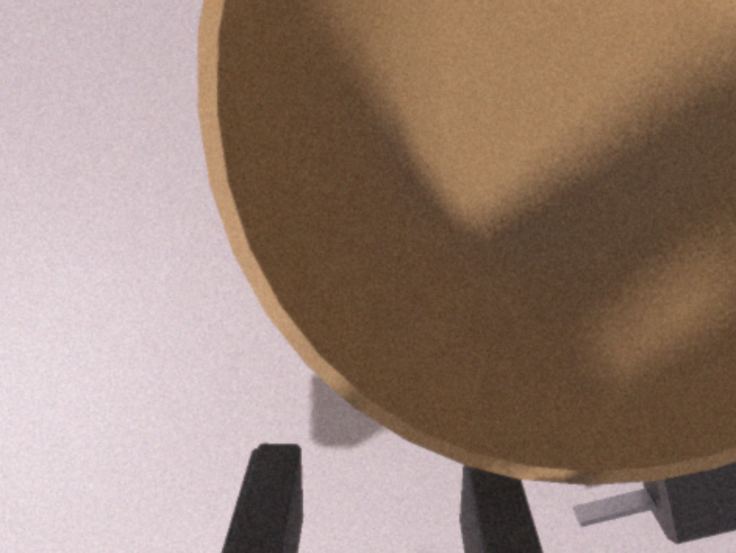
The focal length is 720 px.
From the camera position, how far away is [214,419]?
0.174 meters

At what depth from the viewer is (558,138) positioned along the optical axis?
0.148 metres

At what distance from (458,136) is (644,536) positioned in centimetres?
11.4

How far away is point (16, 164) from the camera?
0.156 meters

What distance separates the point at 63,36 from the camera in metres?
0.148

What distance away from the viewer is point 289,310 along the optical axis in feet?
0.406

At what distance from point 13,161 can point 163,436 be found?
7.2cm

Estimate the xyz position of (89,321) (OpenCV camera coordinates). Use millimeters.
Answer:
(-65, 10, 167)

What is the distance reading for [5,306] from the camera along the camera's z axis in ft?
0.545

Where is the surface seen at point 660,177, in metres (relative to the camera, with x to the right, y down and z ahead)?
(0.061, -0.020, 0.150)

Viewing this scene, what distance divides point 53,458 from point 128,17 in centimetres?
10.7

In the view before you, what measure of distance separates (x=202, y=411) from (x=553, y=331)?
85mm

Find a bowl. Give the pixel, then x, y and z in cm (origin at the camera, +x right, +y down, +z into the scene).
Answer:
[550,183], at (3.8, -1.9, 15.1)

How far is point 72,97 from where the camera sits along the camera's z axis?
0.496ft

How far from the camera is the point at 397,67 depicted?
0.144m
